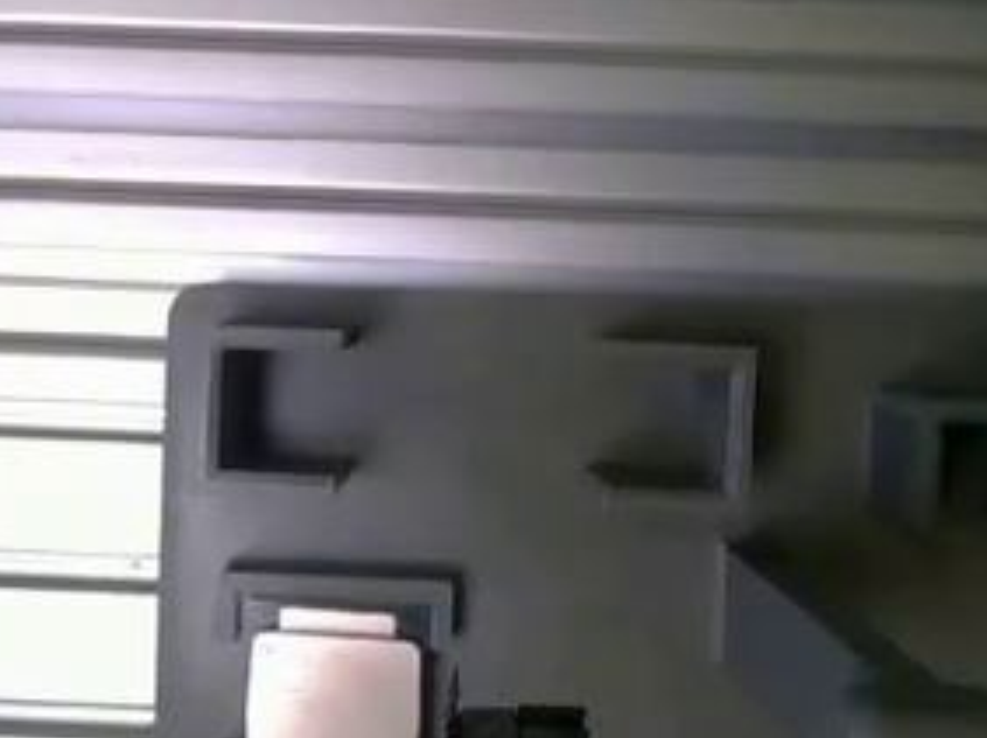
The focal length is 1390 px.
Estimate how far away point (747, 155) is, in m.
0.353
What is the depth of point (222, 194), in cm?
35.7
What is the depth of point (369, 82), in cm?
35.4
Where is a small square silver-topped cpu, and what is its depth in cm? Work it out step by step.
Location: (330, 711)
Edges: (246, 716), (417, 722)
Span in the image = √((417 - 246)² + (722 - 716)²) = 171 px
True span ≈ 4.2 cm
Distance from the camera = focal length · true span / span in the image = 1390 · 4.2 / 171 = 34.1 cm
